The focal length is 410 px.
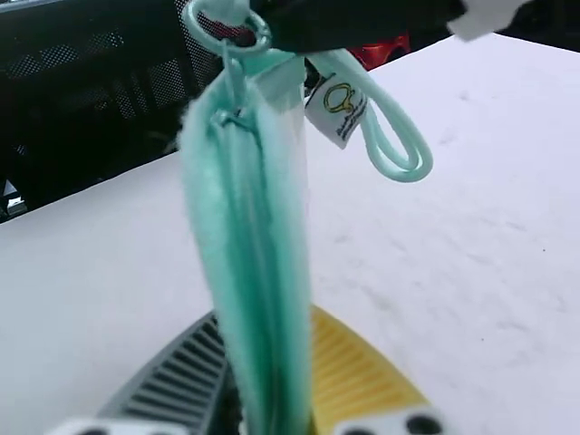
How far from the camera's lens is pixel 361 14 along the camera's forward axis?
110 millimetres

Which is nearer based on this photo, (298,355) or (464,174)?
(298,355)

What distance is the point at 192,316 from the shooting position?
31.8 cm

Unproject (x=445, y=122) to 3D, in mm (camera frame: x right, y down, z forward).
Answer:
(178, -109, 472)

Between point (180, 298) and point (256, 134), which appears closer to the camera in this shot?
point (256, 134)

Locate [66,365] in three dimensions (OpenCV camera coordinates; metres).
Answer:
(-0.164, 0.108, 0.300)

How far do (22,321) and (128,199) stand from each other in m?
0.154

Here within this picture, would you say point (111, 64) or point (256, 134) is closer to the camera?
point (256, 134)

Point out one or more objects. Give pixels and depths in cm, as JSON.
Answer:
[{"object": "small tag", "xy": [337, 109], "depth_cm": 16.9}]

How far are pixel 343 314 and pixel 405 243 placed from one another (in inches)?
3.46

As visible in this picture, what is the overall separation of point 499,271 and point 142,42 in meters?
0.502

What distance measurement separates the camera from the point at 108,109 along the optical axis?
57.9 centimetres

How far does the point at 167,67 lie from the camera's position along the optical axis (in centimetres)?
58.5

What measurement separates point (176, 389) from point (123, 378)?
0.193 metres

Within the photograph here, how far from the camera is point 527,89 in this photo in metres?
0.501

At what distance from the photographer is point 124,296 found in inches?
13.47

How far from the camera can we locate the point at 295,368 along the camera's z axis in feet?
0.422

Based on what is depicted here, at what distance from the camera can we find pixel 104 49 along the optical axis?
517 millimetres
